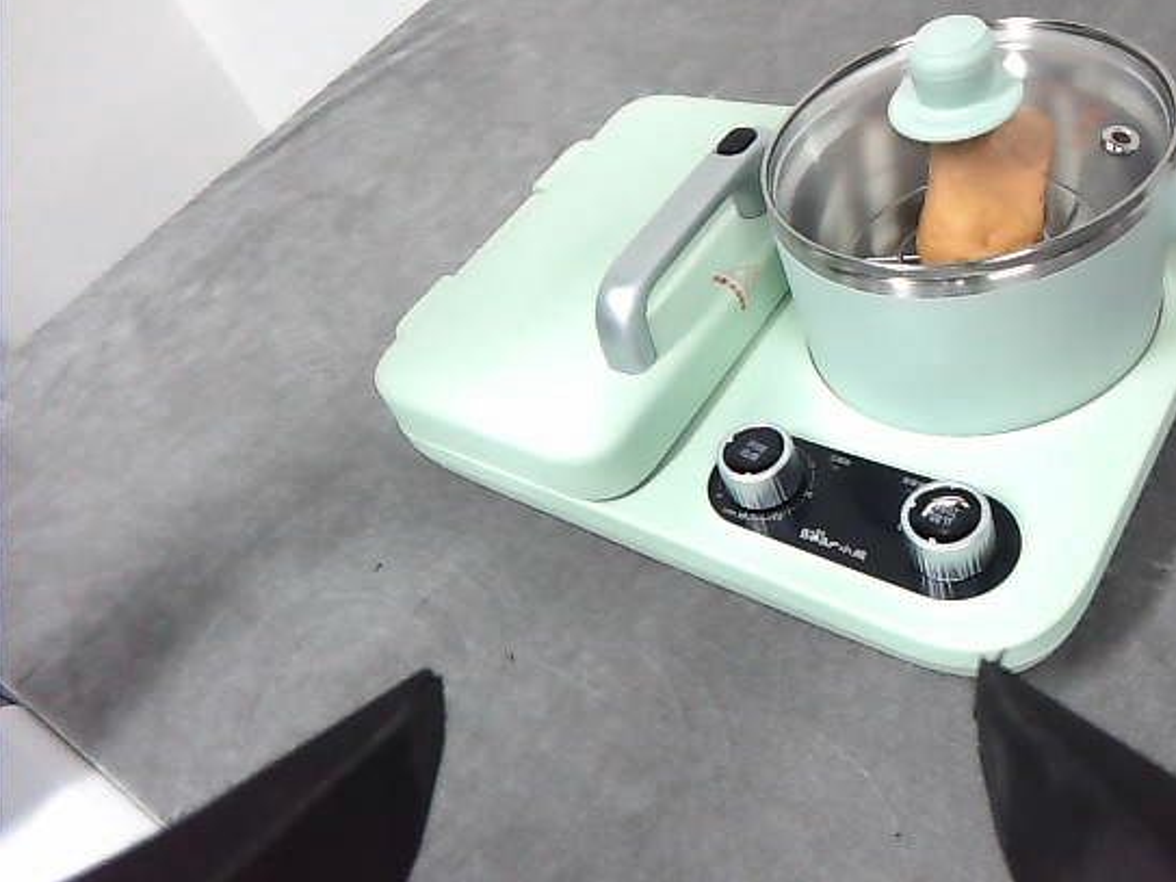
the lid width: 10.1 cm.
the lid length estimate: 15.2 cm.
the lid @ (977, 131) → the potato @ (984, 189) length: 2.5 cm.
